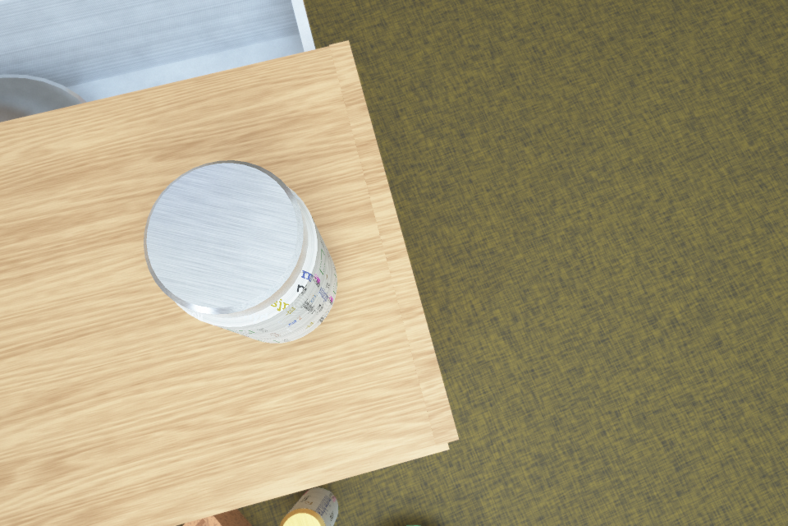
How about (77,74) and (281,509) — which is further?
(281,509)

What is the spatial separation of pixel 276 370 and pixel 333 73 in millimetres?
180

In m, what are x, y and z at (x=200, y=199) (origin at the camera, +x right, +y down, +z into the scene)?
(-0.072, -0.024, 0.202)

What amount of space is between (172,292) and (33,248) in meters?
0.169

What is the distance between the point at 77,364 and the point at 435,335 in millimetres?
523

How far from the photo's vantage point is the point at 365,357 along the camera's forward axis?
11.54 inches

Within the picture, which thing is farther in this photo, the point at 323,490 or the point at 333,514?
the point at 323,490

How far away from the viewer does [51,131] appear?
1.060ft

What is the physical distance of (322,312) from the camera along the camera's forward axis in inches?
10.93

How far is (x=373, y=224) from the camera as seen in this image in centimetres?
31.0

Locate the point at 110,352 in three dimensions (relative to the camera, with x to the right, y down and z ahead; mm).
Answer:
(-154, 49, 294)

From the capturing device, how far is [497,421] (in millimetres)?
734

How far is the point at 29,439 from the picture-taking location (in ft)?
0.931

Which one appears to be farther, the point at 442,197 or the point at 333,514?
the point at 442,197

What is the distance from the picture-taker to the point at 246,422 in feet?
0.938

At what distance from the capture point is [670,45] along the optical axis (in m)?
0.863

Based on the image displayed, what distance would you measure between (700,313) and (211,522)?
701mm
